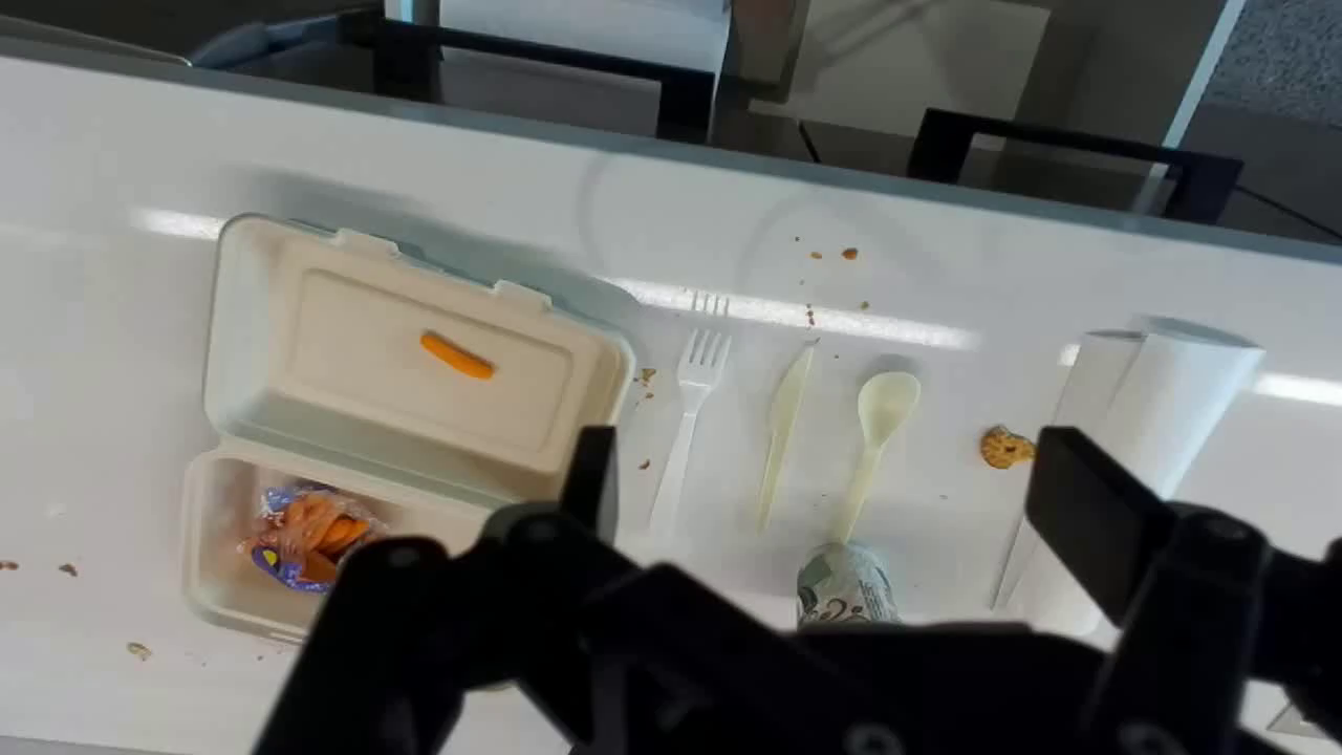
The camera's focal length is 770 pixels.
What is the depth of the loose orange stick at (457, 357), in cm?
44.1
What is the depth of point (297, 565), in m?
0.536
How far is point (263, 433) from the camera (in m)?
0.467
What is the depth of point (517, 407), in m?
0.481
